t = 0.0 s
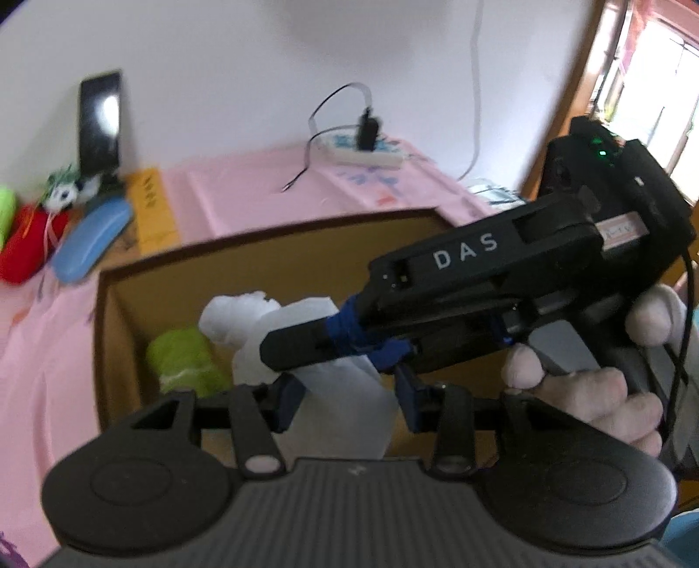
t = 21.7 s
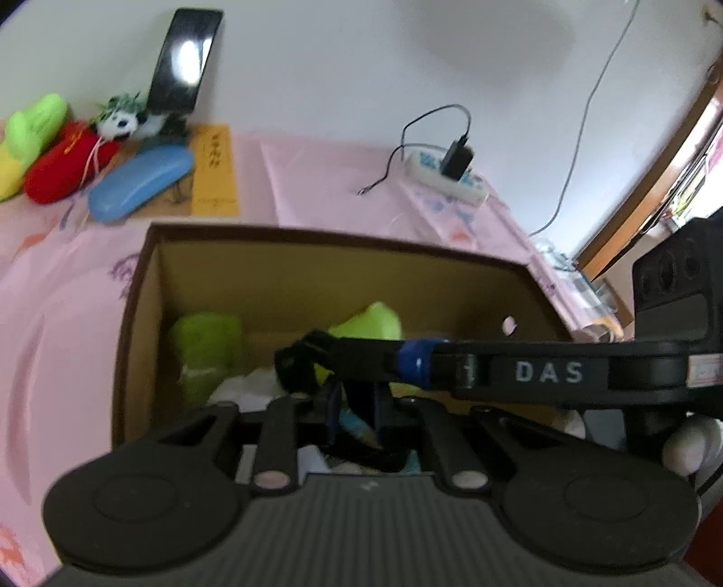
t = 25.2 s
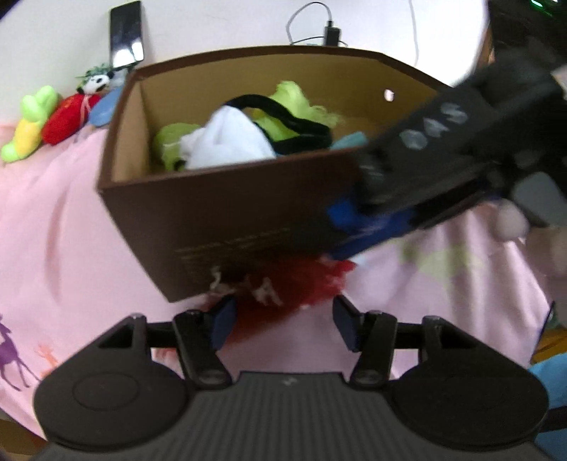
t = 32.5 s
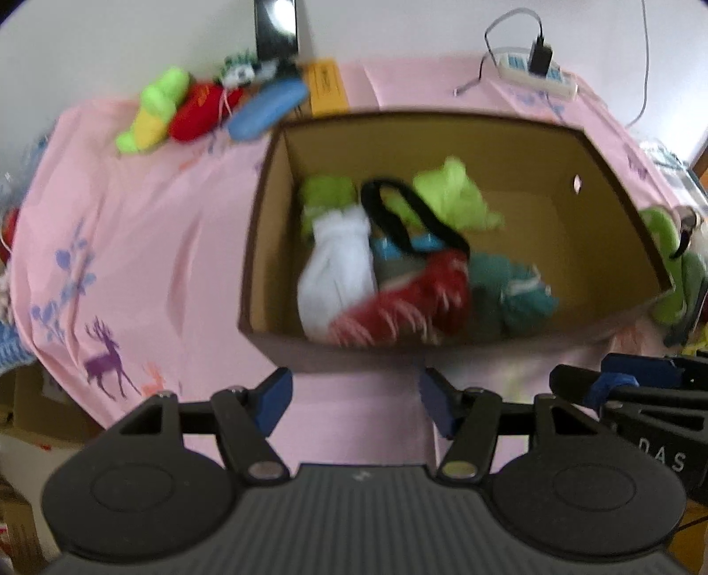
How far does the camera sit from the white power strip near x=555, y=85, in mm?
Close to 472 mm.
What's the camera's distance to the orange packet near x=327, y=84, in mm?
Maybe 476 mm.
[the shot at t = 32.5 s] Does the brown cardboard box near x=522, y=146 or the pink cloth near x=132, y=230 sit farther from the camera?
It would be the pink cloth.
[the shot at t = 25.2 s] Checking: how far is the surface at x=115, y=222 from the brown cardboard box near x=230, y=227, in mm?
Straight line: 56 mm.
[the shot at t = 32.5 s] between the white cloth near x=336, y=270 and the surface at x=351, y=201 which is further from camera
The surface at x=351, y=201 is more distant.
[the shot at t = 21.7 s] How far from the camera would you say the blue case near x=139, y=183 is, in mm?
Roughly 272 mm from the viewpoint.
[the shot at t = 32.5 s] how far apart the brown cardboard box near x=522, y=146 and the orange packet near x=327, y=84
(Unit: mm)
roughly 356 mm
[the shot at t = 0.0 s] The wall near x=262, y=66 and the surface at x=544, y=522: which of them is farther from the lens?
I'd go with the wall near x=262, y=66.
